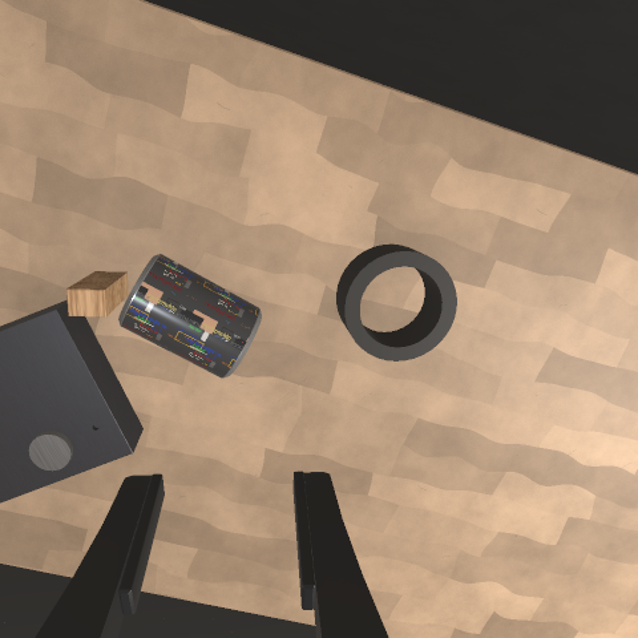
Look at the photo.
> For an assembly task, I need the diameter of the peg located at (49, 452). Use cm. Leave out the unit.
3.8
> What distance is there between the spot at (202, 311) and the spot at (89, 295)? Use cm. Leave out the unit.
9.1
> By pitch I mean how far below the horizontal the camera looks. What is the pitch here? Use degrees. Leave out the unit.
72
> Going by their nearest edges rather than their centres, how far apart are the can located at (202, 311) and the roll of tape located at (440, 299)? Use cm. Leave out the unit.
7.5
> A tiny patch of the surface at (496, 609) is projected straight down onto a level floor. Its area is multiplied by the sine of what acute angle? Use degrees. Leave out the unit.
90
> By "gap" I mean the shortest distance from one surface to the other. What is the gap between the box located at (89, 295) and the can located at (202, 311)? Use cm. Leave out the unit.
0.7
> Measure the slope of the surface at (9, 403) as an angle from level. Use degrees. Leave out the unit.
0
